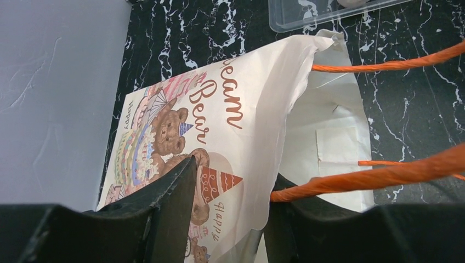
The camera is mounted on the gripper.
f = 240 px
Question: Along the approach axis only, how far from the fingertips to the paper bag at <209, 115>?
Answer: 39 millimetres.

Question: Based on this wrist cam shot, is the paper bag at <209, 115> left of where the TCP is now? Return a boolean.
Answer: True

